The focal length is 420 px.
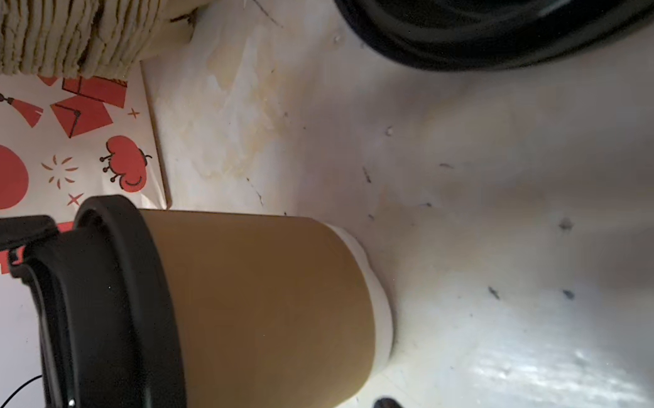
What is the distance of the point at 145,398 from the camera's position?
89 mm

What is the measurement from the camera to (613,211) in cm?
11.5

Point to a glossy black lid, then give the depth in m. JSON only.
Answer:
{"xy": [114, 348], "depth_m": 0.089}

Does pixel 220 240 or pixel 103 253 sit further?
pixel 220 240

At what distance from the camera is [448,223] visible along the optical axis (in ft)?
0.469

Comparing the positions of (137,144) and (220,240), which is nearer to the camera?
(220,240)

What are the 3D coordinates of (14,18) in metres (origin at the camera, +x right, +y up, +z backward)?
(-0.123, 0.069, -0.141)

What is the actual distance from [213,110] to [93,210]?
13.6 cm

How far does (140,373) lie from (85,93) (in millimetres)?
233

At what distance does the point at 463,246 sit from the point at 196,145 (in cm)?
17.0

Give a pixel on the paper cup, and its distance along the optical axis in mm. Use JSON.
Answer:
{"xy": [269, 321], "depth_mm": 119}

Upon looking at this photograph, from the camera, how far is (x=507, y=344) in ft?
0.446

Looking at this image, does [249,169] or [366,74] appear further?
[249,169]

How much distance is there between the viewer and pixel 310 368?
0.129m

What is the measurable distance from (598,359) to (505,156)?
50 millimetres

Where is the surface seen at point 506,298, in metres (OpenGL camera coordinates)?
(0.047, -0.024, -0.134)

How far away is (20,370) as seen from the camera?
0.607 meters

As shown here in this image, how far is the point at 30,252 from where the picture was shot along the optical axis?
0.103 meters

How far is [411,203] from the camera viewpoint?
0.150m
